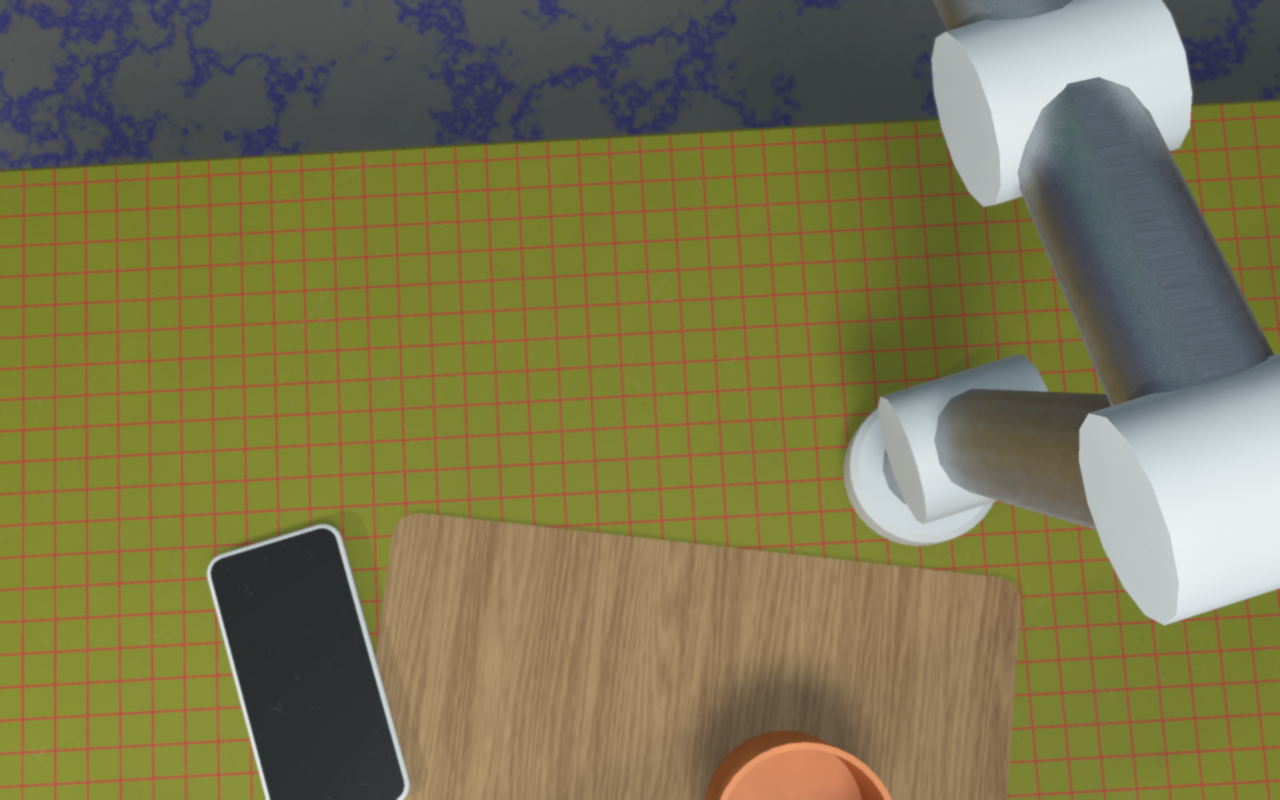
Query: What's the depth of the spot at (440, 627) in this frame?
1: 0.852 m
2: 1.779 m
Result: 1
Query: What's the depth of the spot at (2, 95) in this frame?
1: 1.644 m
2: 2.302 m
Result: 1
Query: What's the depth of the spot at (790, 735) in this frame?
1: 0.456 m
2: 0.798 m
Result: 2
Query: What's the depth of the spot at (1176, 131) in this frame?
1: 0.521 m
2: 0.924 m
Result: 1
